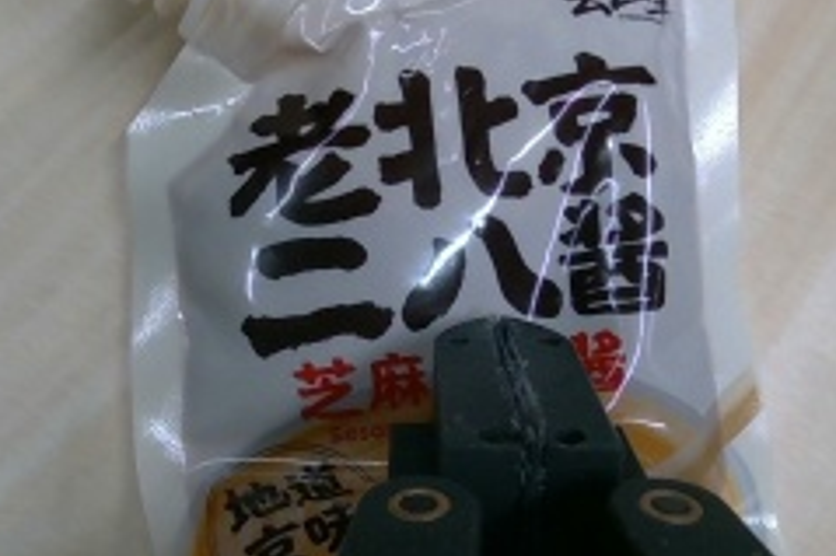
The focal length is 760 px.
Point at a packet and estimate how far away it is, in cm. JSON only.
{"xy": [431, 141], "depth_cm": 9.5}
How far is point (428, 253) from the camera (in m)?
0.09
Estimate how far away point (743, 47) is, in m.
0.13
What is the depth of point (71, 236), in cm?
11.1
